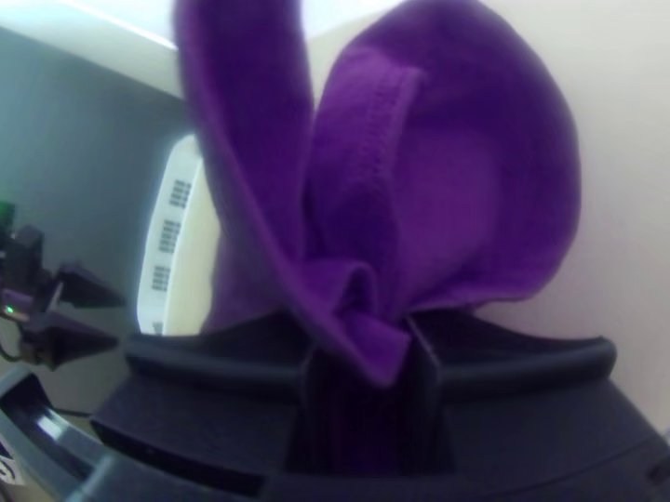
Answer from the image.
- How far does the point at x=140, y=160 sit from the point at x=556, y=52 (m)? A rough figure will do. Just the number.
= 1.44
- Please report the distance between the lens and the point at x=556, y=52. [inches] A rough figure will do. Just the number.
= 6
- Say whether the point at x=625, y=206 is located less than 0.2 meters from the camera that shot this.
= yes
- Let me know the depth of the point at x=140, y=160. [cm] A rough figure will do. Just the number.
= 115
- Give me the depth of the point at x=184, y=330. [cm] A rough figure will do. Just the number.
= 51
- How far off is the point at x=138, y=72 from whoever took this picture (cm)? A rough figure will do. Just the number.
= 99
